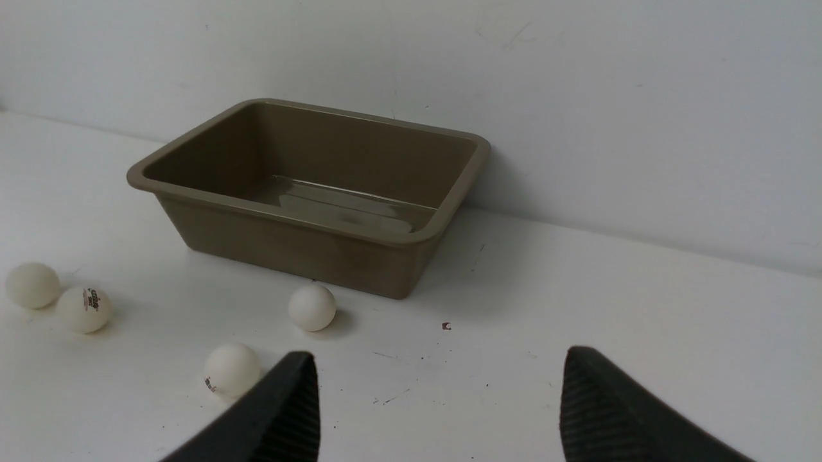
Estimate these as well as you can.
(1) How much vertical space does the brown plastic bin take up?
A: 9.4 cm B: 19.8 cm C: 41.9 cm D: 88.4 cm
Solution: A
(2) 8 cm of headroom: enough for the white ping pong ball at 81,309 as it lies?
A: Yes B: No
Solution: A
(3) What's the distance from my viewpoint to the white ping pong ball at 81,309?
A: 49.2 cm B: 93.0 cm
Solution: A
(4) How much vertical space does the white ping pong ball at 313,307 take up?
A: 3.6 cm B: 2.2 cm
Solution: A
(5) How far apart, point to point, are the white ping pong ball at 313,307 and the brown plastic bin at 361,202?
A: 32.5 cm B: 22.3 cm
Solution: B
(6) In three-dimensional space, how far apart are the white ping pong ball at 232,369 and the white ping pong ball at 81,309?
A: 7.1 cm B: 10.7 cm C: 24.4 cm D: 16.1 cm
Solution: D
